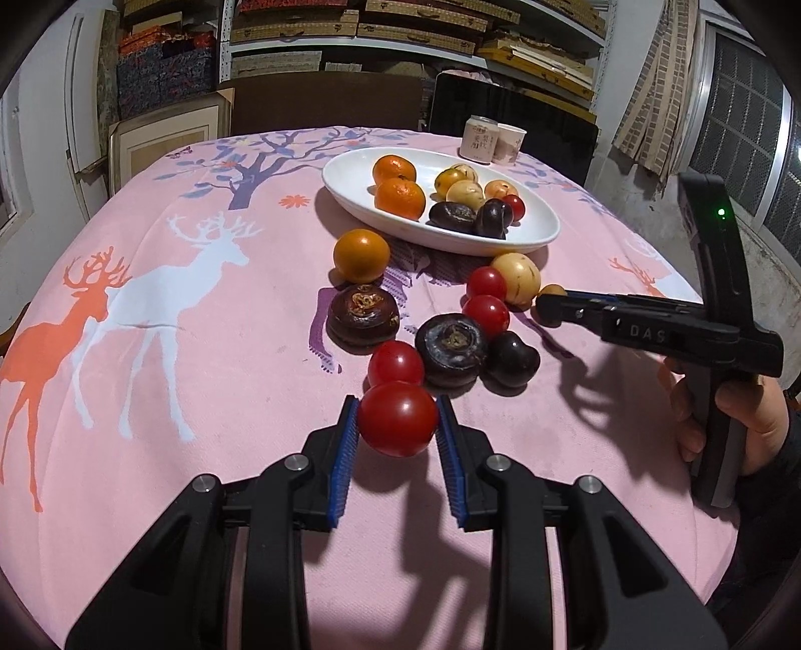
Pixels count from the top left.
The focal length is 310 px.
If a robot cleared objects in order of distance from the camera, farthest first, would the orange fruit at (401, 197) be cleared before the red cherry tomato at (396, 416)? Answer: yes
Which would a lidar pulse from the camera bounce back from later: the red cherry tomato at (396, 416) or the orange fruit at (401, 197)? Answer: the orange fruit
